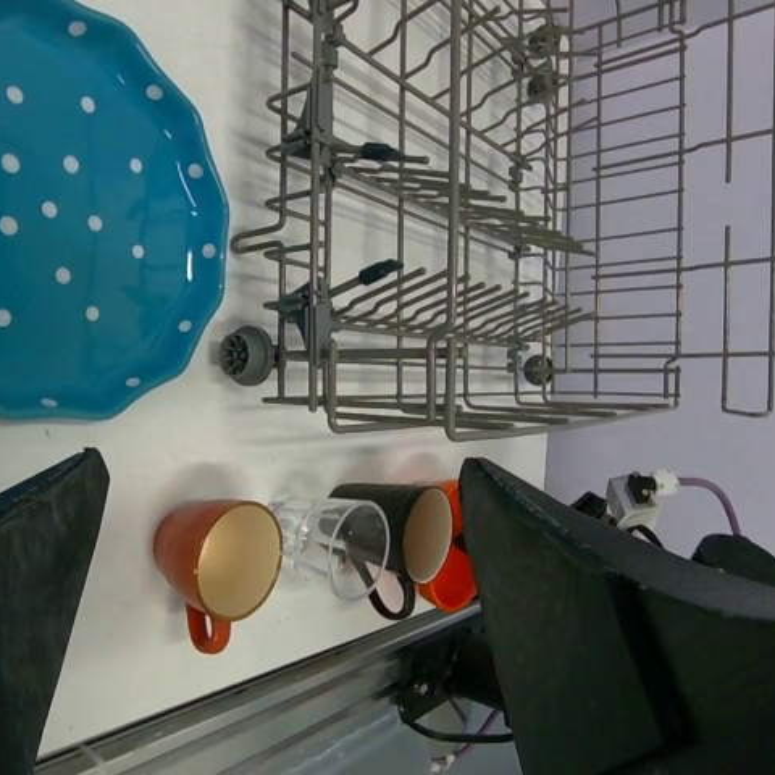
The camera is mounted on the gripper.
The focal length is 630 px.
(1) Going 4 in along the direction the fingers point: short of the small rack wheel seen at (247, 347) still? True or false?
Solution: true
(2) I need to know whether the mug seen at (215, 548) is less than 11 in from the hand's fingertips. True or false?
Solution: true
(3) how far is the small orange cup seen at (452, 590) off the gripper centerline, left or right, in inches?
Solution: right 5.1 in
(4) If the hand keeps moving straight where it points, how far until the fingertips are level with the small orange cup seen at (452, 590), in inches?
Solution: approximately 5.1 in
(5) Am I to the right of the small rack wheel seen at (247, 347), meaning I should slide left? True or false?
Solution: true
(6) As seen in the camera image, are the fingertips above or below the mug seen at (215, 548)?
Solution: above
